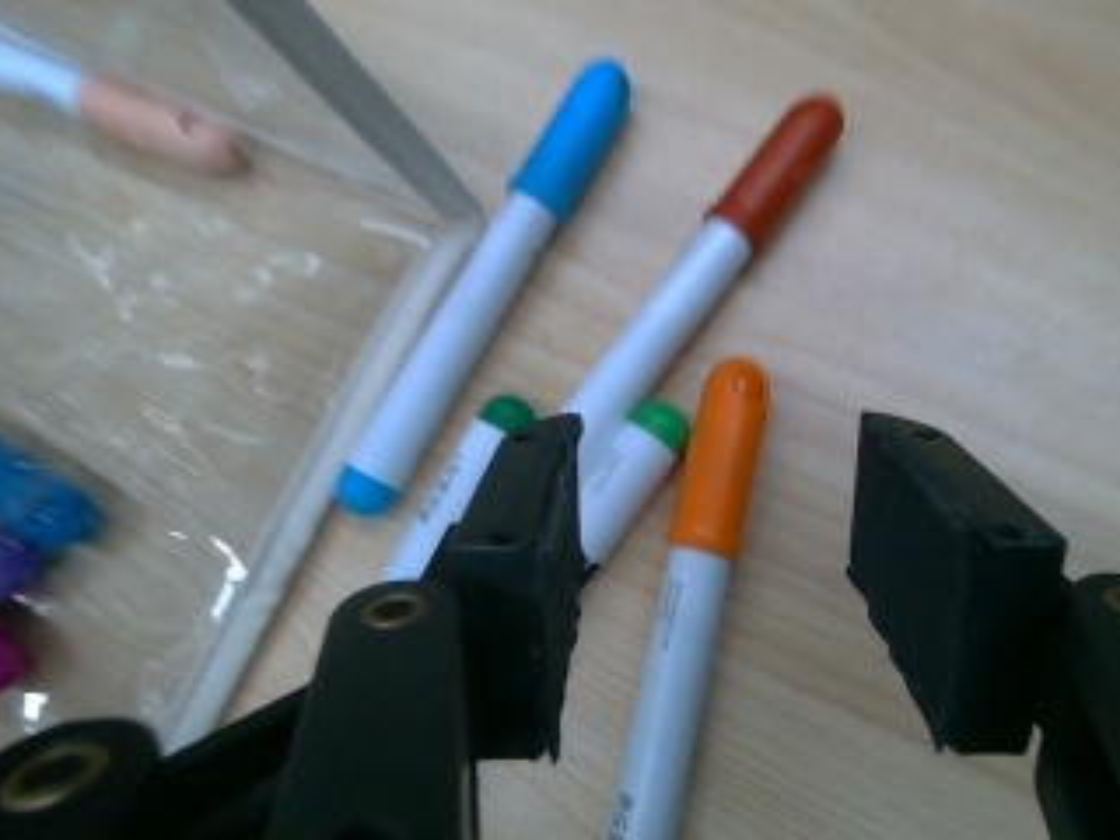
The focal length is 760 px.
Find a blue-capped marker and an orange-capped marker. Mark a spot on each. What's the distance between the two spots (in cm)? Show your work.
Blue-capped marker: pixel (491, 288), depth ≈ 19.2 cm
Orange-capped marker: pixel (708, 509), depth ≈ 17.4 cm
Gap in the image plane ≈ 7.5 cm
Depth gap = 19.2 - 17.4 = 1.8 cm
Total distance = √(gap in the image plane² + depth gap²) = √(7.5² + 1.8²) = 7.7 cm
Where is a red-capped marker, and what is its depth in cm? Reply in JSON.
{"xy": [701, 264], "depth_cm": 19.0}
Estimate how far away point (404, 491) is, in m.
0.193
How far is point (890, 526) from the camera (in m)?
0.092
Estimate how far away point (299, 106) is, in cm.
22.6
